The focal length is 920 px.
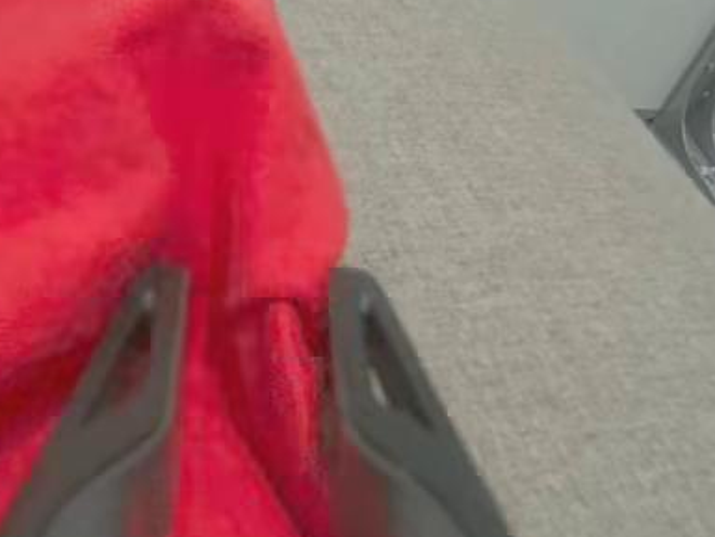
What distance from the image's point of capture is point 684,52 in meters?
0.79

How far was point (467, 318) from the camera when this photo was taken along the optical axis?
0.577 feet

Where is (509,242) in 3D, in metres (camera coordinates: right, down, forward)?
(0.031, -0.006, 0.194)

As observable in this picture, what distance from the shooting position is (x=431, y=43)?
0.24 meters

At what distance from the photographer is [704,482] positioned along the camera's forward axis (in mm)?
168

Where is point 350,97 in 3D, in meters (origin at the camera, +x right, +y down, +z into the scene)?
(-0.002, -0.040, 0.212)

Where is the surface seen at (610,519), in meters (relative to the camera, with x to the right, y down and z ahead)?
(0.041, 0.041, 0.155)

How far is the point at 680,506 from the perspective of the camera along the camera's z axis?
16.2 cm

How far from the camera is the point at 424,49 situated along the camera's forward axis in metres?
0.24

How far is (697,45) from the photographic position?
77.4 centimetres

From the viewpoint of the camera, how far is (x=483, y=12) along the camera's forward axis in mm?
260

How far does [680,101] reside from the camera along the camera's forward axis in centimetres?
77.6
